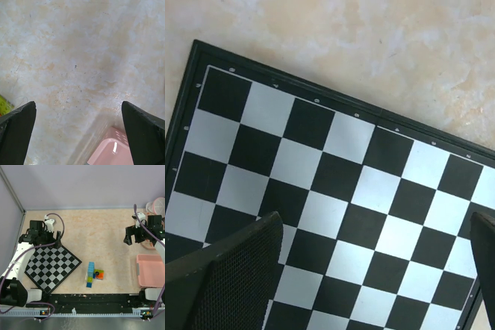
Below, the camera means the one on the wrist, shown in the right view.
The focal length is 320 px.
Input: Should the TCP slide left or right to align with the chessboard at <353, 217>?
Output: left
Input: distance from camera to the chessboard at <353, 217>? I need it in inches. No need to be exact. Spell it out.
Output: eleven inches
